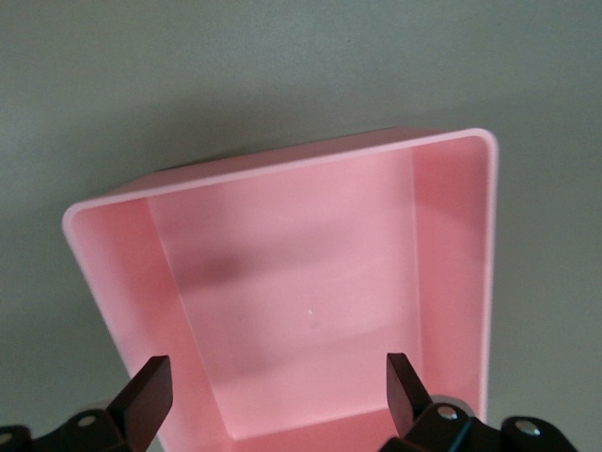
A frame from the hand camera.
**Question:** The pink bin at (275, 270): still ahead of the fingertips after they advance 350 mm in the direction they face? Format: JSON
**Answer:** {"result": false}

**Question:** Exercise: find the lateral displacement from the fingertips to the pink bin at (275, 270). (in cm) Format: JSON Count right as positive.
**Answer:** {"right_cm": -1.2}

